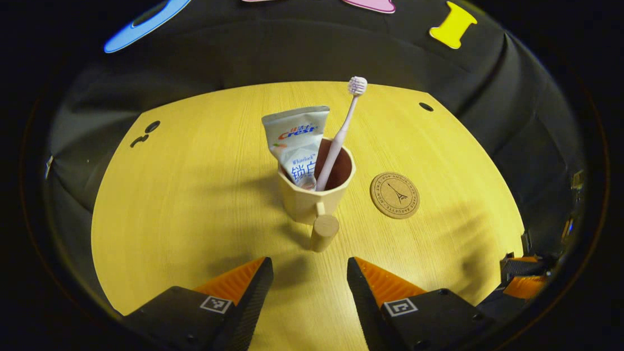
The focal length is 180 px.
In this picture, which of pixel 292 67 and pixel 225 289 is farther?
pixel 292 67

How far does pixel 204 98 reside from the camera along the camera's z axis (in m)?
0.421

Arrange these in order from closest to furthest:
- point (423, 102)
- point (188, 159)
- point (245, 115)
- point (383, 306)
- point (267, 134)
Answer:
point (383, 306), point (267, 134), point (188, 159), point (245, 115), point (423, 102)

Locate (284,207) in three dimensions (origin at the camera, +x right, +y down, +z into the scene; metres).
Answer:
(-0.038, 0.051, 0.245)

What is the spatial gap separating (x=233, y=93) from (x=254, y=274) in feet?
1.684

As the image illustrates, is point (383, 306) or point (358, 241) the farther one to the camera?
point (358, 241)

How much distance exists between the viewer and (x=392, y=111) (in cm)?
43.2

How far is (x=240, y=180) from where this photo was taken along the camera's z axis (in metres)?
0.271

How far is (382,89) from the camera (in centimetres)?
51.2

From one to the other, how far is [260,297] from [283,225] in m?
0.143

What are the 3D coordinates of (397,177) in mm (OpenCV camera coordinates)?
(151, 3, 294)

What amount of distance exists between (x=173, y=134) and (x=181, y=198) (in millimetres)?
213

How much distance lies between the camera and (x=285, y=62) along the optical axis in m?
0.387

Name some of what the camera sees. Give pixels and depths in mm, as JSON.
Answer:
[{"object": "yellow wooden desktop", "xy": [191, 200], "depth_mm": 241}]

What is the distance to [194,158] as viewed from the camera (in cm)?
29.0

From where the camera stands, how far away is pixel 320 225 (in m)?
0.133

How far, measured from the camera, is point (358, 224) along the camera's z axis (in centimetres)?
24.2

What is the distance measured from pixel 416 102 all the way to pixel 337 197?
555 millimetres
